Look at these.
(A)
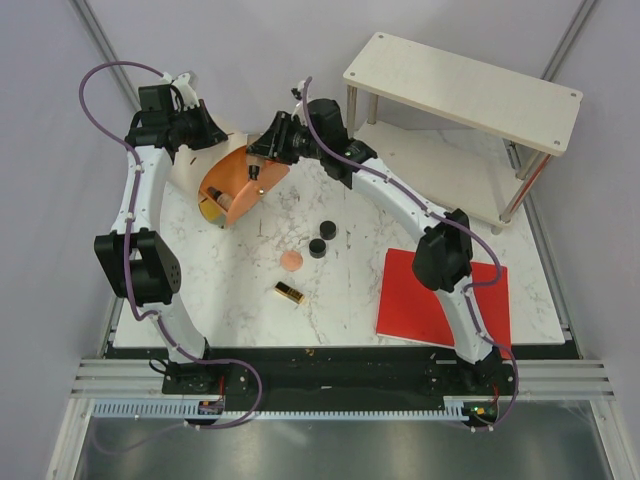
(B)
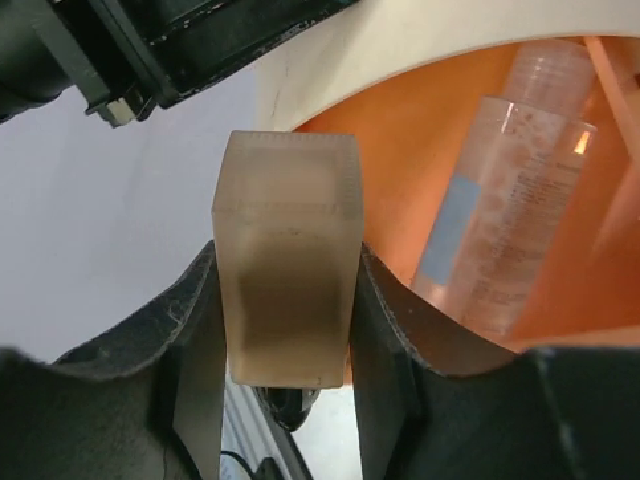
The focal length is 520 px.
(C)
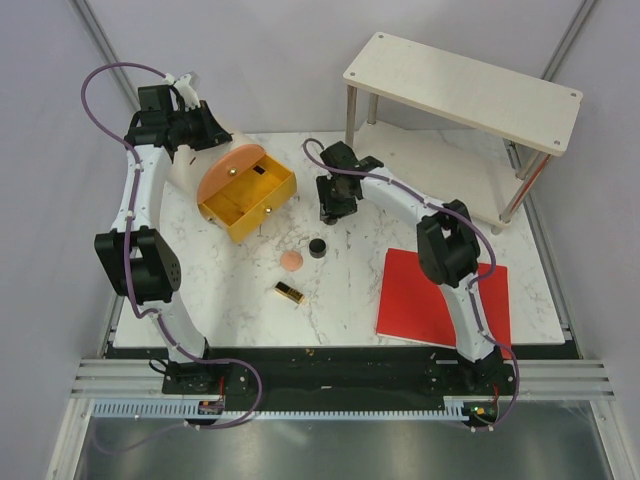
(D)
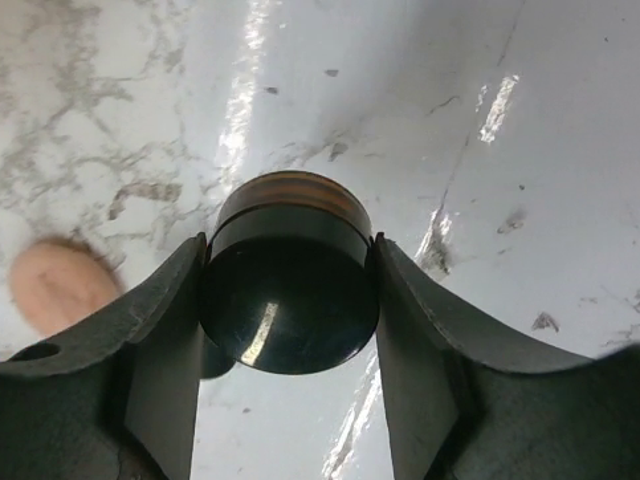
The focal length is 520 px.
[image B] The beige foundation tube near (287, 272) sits 5 inches from the camera.
